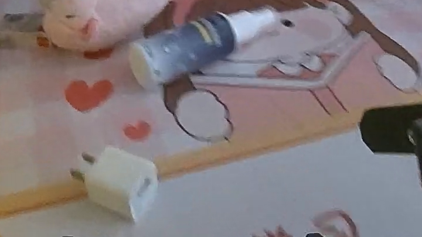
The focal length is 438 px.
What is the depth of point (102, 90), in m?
0.30
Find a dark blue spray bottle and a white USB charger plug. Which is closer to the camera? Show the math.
Dark blue spray bottle: pixel (192, 50), depth ≈ 29.1 cm
White USB charger plug: pixel (117, 182), depth ≈ 22.0 cm
Comparison: 22.0 < 29.1
Closer to the camera: white USB charger plug
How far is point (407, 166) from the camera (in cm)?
25.7
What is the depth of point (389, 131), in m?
0.16
